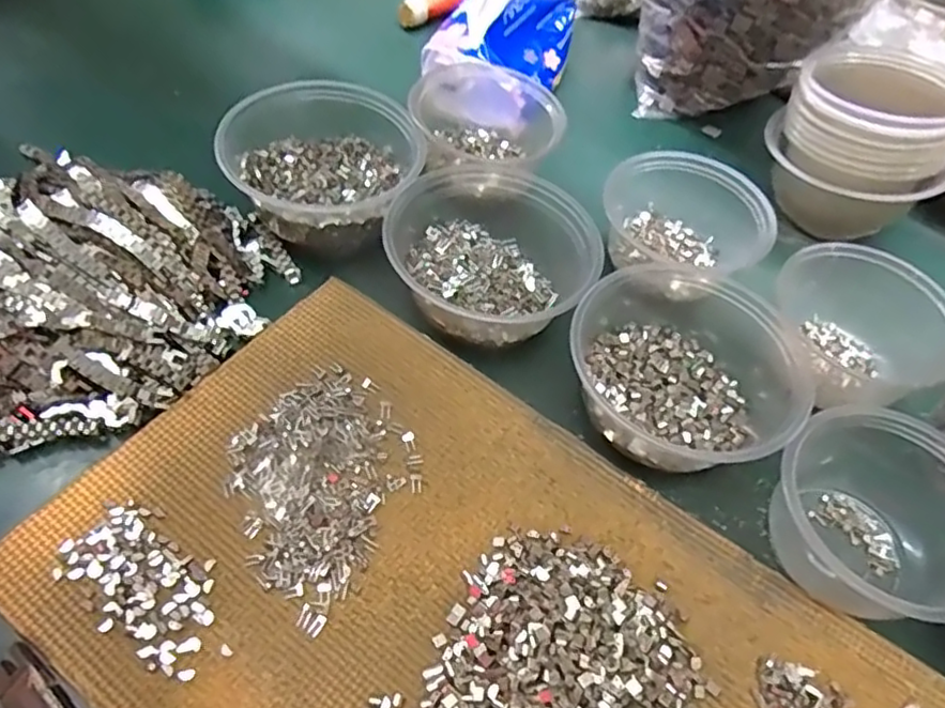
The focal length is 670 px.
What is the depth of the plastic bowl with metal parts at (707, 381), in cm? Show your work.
Endpoints: (574, 367), (811, 367)
Actual size ≈ 14.3 cm
Size in pixels = 811 - 574 = 237 px
Distance from the camera = focal length * actual size / size in pixels = 670 * 14.3 / 237 = 40.4 cm
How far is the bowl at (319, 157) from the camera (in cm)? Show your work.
Endpoints: (214, 157), (426, 157)
Actual size ≈ 14.9 cm
Size in pixels = 426 - 214 = 212 px
Distance from the camera = focal length * actual size / size in pixels = 670 * 14.9 / 212 = 47.1 cm
